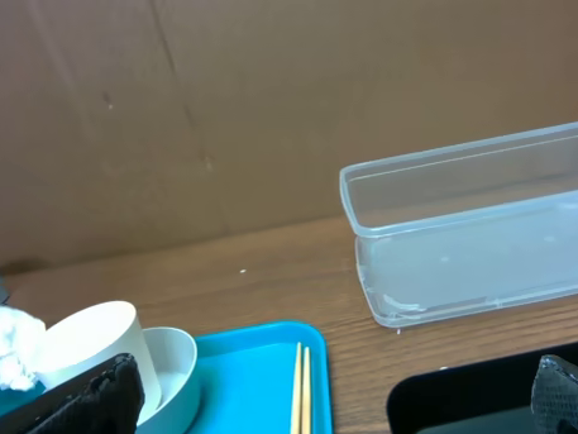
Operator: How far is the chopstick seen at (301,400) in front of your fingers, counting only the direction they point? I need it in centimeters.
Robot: 16.3 centimeters or so.
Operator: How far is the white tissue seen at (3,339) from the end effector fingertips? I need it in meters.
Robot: 0.372 meters, roughly.
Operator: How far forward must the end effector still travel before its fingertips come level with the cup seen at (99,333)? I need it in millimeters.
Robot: Around 169 millimeters to go.
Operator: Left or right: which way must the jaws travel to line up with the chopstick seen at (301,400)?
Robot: I'd say left.
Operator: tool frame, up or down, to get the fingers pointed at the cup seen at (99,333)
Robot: Shift down.
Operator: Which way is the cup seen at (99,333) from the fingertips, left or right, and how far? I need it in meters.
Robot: Something like 0.176 meters left.
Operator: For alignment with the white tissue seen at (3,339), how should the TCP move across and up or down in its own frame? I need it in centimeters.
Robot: Shift 27.7 centimeters left and 15.5 centimeters down.
